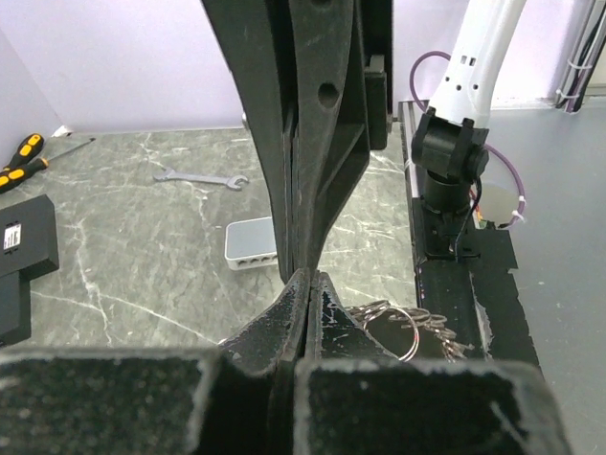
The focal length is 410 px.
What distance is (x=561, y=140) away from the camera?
0.657 metres

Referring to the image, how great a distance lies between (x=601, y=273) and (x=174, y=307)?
0.530 metres

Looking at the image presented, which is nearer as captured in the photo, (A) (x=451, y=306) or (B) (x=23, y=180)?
(A) (x=451, y=306)

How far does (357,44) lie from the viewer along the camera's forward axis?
151mm

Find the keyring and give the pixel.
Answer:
(395, 323)

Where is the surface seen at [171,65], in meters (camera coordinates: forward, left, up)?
(0.789, 0.243, 0.302)

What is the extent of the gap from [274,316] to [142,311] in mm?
484

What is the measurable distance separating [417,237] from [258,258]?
0.708ft

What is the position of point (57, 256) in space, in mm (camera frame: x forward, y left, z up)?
(621, 354, -42)

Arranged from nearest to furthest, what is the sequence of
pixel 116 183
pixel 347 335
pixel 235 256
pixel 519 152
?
1. pixel 347 335
2. pixel 235 256
3. pixel 519 152
4. pixel 116 183

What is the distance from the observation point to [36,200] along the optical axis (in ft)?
2.240

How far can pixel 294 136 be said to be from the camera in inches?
6.42

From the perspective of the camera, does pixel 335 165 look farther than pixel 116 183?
No

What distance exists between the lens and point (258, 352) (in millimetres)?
78

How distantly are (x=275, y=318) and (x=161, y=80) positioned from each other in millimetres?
823

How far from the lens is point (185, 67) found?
0.790 metres

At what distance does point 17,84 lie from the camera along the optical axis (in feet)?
2.649

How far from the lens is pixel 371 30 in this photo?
174 millimetres
